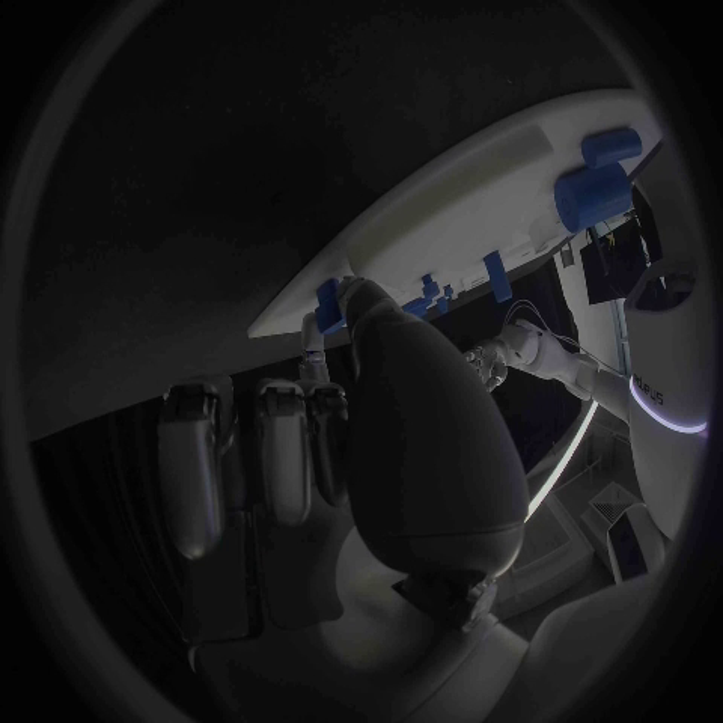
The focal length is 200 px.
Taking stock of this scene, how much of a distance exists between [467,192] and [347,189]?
0.160 ft

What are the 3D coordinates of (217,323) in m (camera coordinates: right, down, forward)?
(-0.099, -0.022, 0.123)

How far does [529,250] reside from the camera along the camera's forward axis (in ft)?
0.673

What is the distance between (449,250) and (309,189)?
9.0 cm

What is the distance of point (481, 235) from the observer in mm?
104

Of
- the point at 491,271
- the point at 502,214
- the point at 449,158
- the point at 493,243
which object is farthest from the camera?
the point at 491,271

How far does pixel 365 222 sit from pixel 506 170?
0.065 m

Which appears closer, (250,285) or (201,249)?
(201,249)

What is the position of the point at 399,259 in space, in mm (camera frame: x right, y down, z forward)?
(23, -43, 100)

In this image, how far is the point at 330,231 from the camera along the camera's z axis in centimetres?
9.2

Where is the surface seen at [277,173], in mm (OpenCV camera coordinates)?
(-26, -49, 52)

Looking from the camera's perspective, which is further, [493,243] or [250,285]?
[493,243]

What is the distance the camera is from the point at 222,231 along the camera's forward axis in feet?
0.202

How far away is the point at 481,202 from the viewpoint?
0.068 metres

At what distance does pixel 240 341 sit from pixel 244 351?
1.53 inches

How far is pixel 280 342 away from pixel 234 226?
19.0 cm

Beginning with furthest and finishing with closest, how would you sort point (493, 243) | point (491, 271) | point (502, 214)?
point (491, 271), point (493, 243), point (502, 214)

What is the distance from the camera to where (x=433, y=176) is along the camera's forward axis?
0.068 metres

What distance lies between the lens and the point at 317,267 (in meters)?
0.107

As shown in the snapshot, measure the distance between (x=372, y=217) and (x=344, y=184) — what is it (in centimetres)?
2.1

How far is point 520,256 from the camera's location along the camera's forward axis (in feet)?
0.735

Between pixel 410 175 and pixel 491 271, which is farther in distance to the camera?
pixel 491 271

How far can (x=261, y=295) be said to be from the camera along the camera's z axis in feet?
0.399
